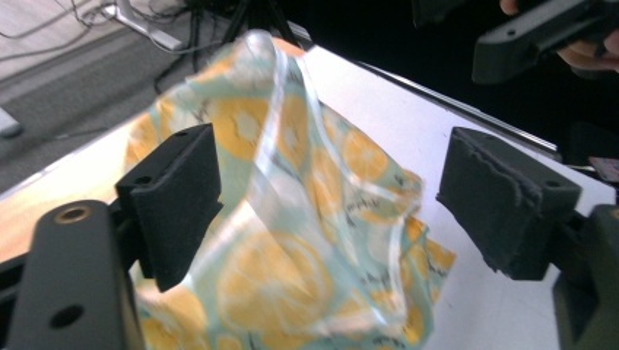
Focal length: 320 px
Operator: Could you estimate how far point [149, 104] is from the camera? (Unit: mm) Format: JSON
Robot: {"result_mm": 1321}
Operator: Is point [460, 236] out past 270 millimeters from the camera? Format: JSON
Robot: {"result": true}
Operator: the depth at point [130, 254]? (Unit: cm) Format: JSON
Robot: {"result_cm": 7.4}
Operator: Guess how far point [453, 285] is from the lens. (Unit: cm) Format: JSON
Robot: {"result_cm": 32.7}
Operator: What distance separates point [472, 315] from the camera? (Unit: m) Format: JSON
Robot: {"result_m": 0.311}
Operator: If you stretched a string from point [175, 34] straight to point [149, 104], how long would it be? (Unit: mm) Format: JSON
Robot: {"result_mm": 535}
